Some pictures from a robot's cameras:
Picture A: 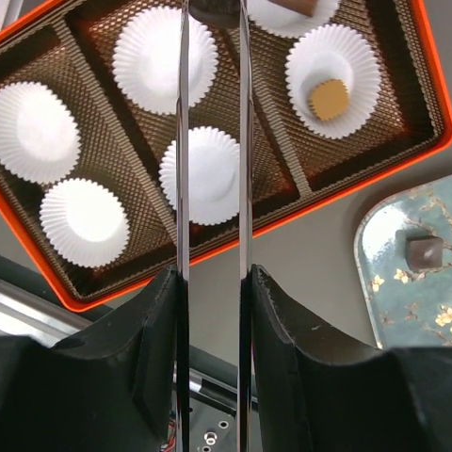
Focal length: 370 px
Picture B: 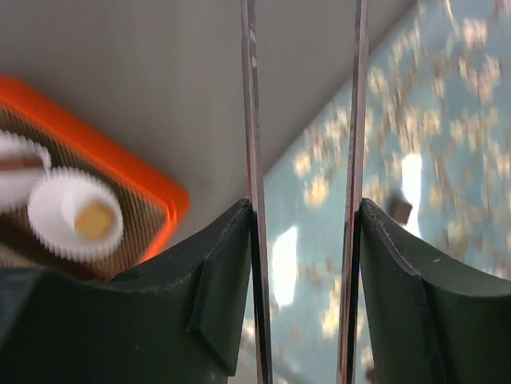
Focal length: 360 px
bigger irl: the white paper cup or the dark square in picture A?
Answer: The white paper cup.
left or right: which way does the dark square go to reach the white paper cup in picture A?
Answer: Left.
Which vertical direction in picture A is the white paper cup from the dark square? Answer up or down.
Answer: Up.
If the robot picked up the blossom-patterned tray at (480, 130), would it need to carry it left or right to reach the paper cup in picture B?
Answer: Left.
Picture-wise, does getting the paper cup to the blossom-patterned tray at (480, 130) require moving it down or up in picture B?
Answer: Up.
